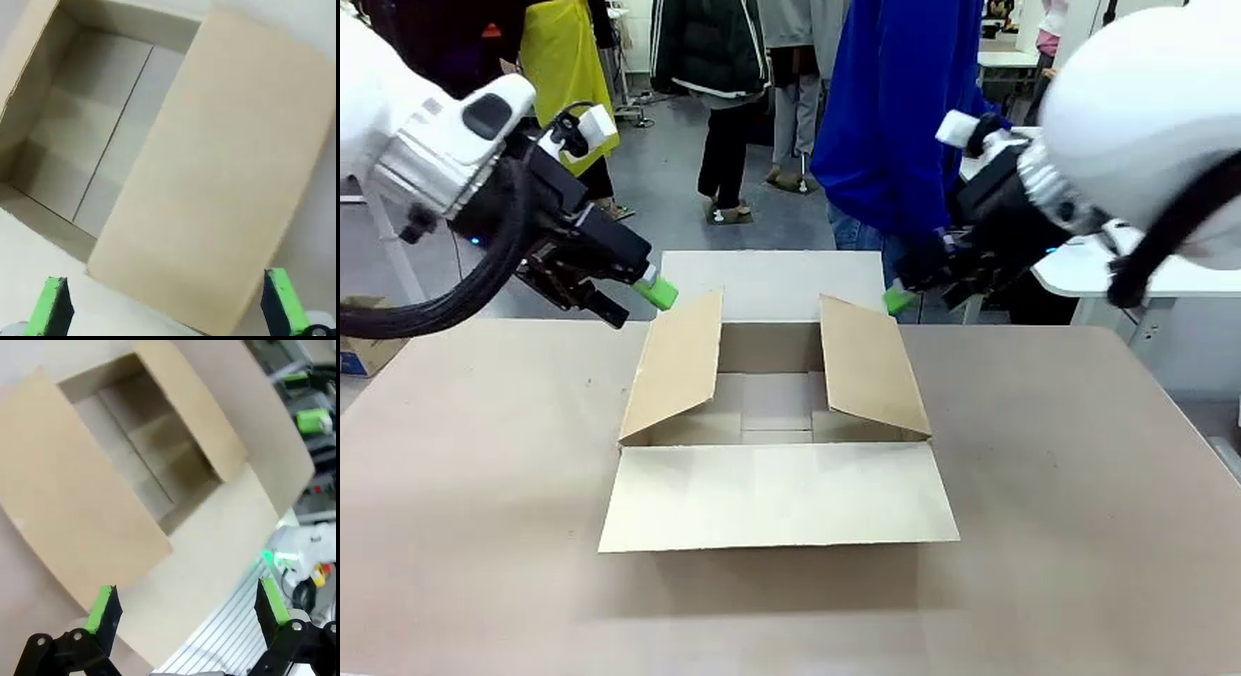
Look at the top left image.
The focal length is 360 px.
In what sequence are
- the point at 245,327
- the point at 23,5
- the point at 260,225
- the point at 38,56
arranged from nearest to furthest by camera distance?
the point at 260,225, the point at 245,327, the point at 38,56, the point at 23,5

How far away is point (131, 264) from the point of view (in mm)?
264

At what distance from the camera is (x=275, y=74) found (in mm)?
263

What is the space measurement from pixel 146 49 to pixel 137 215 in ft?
0.830

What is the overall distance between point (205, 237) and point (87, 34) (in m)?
0.344

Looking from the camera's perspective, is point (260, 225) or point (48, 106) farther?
point (48, 106)

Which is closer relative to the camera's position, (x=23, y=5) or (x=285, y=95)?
(x=285, y=95)

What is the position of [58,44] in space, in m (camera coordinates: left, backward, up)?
(0.145, -0.454, 0.167)

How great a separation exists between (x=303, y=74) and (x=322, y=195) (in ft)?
0.475

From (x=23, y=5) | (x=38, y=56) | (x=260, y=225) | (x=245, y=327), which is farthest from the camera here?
(x=23, y=5)

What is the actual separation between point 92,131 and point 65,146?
0.140 ft

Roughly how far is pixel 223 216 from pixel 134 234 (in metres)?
0.066

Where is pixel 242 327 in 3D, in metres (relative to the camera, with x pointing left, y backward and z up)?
(-0.080, -0.356, -0.168)

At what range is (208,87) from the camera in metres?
0.265

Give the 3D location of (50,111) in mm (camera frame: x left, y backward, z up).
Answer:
(158, -471, 77)

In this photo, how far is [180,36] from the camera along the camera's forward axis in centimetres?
37.6

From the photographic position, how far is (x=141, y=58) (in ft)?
1.443

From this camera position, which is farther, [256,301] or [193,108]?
[256,301]

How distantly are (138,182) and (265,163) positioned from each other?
9.5cm

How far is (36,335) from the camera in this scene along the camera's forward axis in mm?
97

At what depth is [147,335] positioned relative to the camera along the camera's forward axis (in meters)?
0.285

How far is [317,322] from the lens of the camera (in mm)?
103

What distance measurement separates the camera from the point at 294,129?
262 mm
